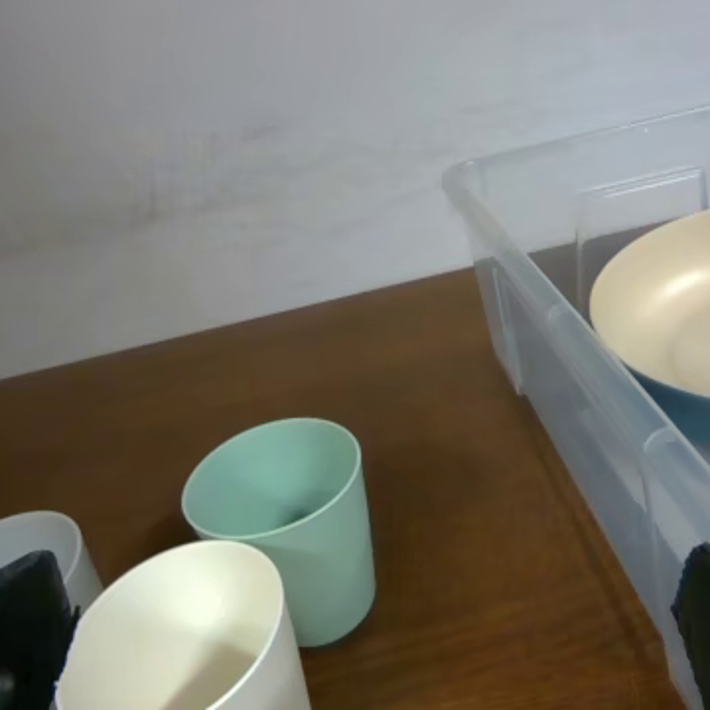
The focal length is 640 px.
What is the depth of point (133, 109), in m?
0.54
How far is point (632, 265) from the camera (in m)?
0.40
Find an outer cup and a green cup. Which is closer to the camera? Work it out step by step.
Outer cup: pixel (184, 641), depth ≈ 25.5 cm
Green cup: pixel (275, 486), depth ≈ 31.9 cm
Depths: 25.5 < 31.9
Closer to the camera: outer cup
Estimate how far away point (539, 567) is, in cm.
30.8
